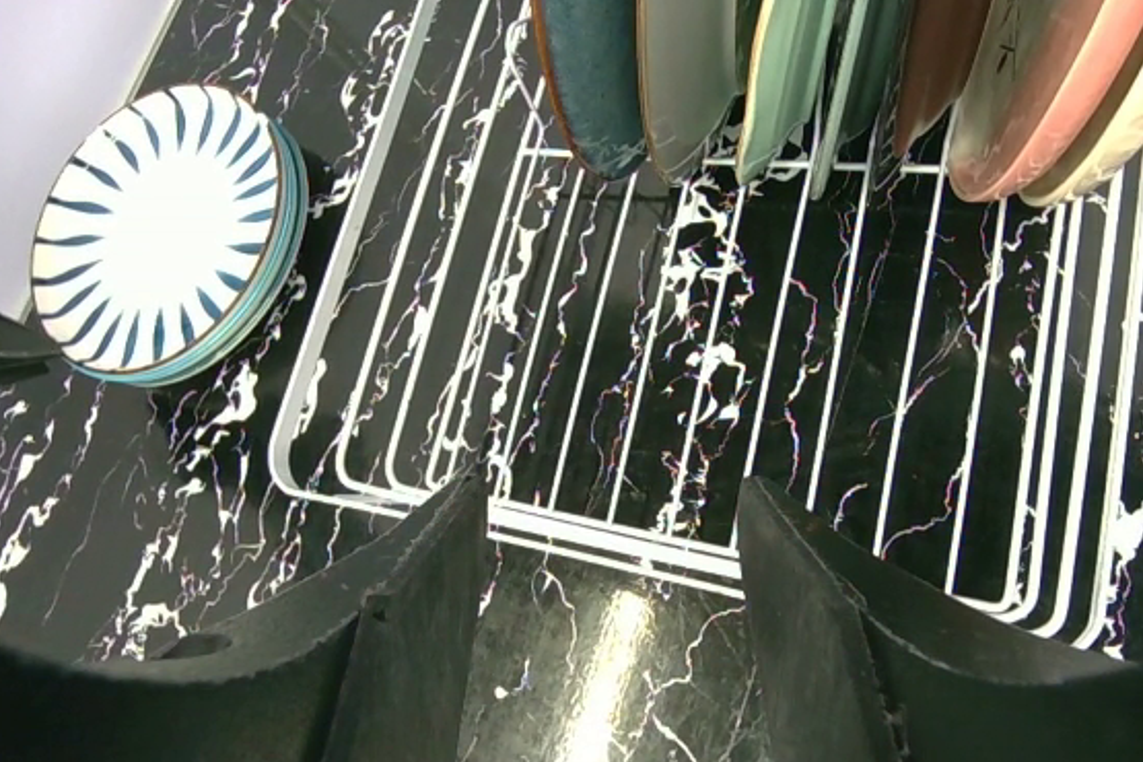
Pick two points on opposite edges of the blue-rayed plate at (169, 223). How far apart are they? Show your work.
Actual size ≈ 19.8 cm
Opposite edges: (73, 360), (258, 113)
Size in the image = √((258 - 73)² + (360 - 113)²) = 309 px
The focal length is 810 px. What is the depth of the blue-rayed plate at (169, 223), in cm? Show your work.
Distance = focal length · actual size / size in the image = 810 · 19.8 / 309 = 51.9 cm
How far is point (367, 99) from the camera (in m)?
0.54
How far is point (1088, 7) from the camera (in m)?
0.23
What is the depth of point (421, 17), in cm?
54.0
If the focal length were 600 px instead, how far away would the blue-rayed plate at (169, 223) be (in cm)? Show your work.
Distance = focal length · actual size / size in the image = 600 · 19.8 / 309 = 38.4 cm
